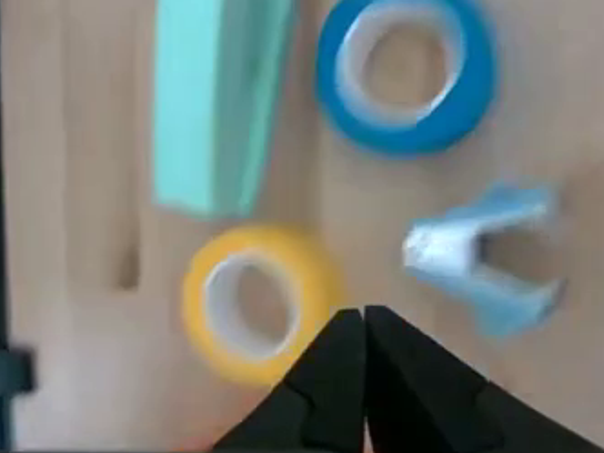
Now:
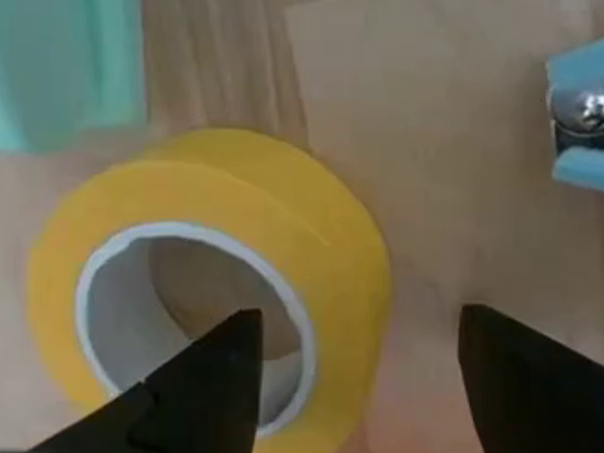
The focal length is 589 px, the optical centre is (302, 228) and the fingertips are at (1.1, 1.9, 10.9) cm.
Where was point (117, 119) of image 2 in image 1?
[242, 212]
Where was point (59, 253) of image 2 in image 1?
[202, 263]
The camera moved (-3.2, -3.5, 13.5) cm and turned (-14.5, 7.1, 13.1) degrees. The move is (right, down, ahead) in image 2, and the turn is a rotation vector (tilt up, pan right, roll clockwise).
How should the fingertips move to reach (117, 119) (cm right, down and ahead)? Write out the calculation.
Same point in image 1: (242, 212)
Lens distortion: small, but the parallax is too slight for a reliable depth
Depth by eye ≈ 10.3 cm
Right of the camera = (x - centre x) * depth / focal length = (117 - 302) * 10.3 / 589 = -3.2 cm
Down from the camera = (y - centre y) * depth / focal length = (119 - 228) * 10.3 / 589 = -1.9 cm
Offset = (right, down, depth) - fingertips = (-3.2, -1.9, 10.3) - (1.1, 1.9, 10.9) = (-4.3, -3.8, -0.6) cm
Between the fingers? no
